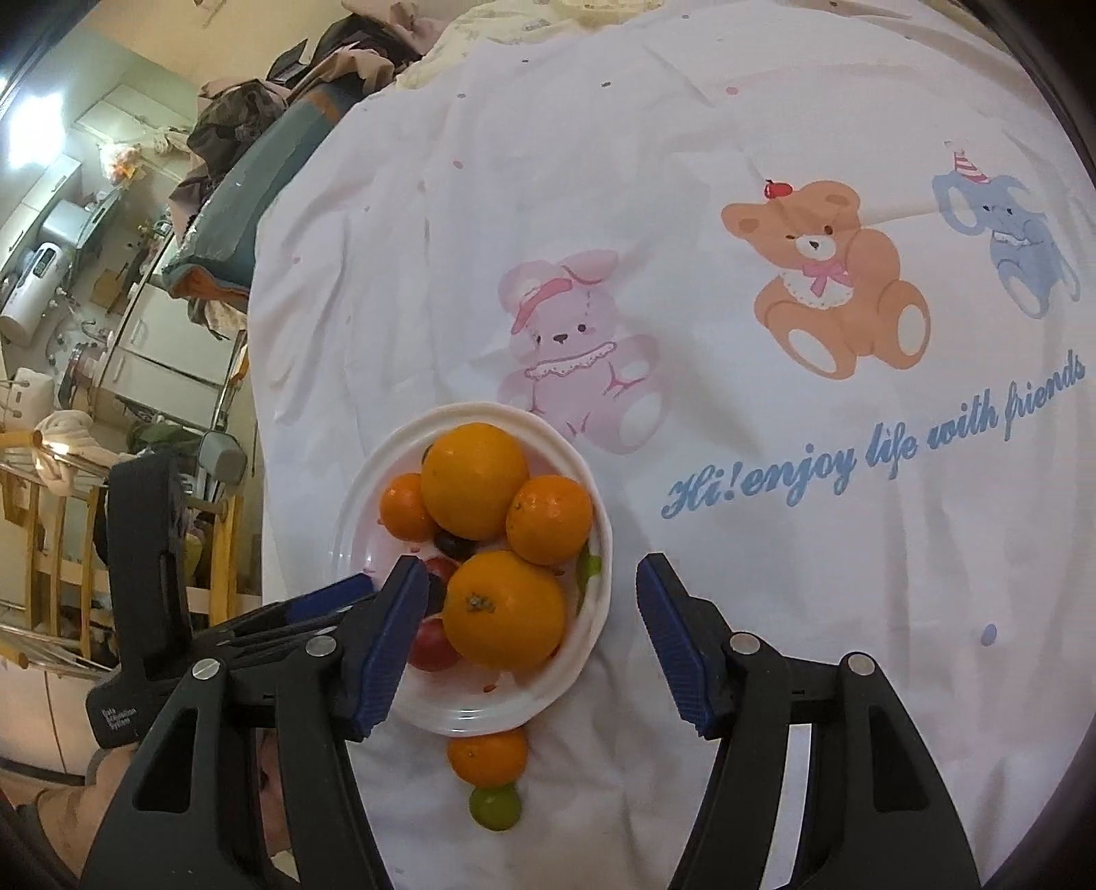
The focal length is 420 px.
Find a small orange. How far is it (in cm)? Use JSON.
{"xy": [549, 520], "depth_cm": 18.8}
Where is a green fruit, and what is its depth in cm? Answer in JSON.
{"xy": [496, 808], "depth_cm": 17.3}
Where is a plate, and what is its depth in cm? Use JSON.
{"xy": [466, 700], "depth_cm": 20.8}
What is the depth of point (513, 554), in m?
0.205
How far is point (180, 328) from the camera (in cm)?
174.1
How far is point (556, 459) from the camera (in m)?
0.221
